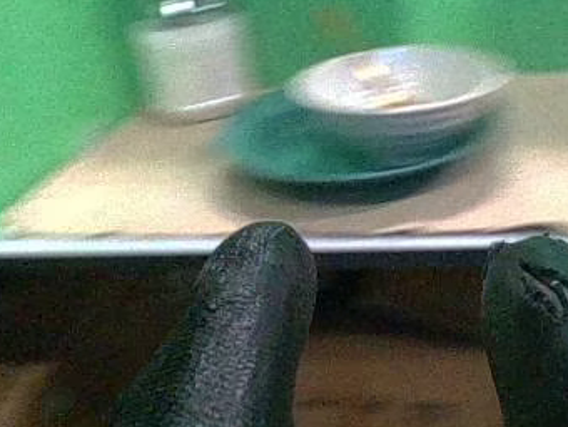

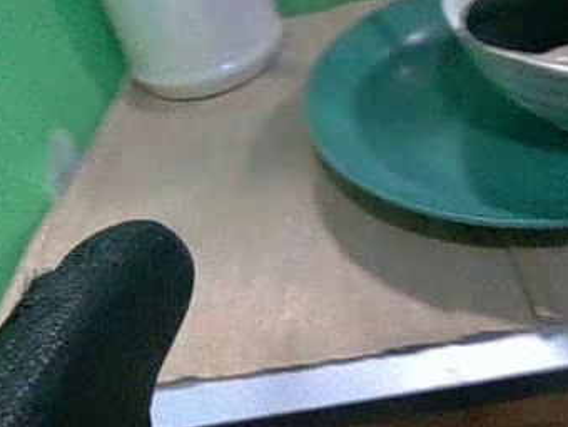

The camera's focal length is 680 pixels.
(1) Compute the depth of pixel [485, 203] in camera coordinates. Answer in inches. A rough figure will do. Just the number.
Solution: 11
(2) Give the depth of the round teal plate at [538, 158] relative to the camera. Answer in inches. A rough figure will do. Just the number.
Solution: 12
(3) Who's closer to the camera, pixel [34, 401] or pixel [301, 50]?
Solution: pixel [34, 401]
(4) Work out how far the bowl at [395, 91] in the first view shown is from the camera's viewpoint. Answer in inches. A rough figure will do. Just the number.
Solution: 22
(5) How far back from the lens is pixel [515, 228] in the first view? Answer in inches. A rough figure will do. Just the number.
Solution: 16
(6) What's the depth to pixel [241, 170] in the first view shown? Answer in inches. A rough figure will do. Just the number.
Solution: 22
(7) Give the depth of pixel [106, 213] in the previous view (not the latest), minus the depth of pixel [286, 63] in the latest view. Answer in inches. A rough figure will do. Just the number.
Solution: 3
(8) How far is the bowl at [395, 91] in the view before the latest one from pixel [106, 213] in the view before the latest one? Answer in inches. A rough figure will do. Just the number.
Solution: 10
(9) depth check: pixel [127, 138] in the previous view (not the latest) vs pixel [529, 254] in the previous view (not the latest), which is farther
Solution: pixel [127, 138] in the previous view (not the latest)
